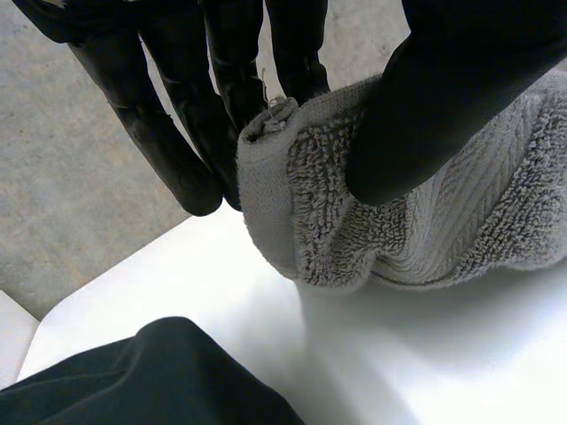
Query: Can you see whether the surface at 204,311 or the surface at 191,386 is farther from the camera?
[A] the surface at 191,386 [B] the surface at 204,311
Result: [B] the surface at 204,311
Query: Pick the farther one: the surface at 135,382 or the surface at 195,227.
[A] the surface at 195,227 [B] the surface at 135,382
Result: [A] the surface at 195,227
Query: How far back from the lens is the surface at 358,52?
[A] 222 mm [B] 619 mm [C] 371 mm [D] 133 mm
Result: [B] 619 mm
Query: How far is the surface at 67,292 from where the picture was taken?
[A] 578 mm [B] 334 mm
Result: [A] 578 mm
Query: How far does the camera sit from the surface at 61,288?
[A] 915 mm [B] 572 mm
Result: [B] 572 mm
Query: Work out how far the surface at 191,386 is from the surface at 358,52.
[A] 611 mm [B] 1007 mm [C] 1659 mm
Result: [A] 611 mm
